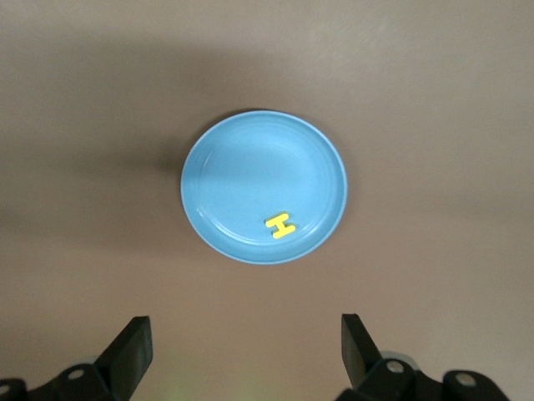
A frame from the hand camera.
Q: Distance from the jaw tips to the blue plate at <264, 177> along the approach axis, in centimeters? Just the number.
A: 24.2
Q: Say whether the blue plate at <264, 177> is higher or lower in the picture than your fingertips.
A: higher
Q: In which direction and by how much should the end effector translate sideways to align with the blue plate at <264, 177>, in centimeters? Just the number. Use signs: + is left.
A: -0.7
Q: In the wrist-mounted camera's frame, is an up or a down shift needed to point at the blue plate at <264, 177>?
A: up
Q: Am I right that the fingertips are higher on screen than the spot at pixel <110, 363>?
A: yes
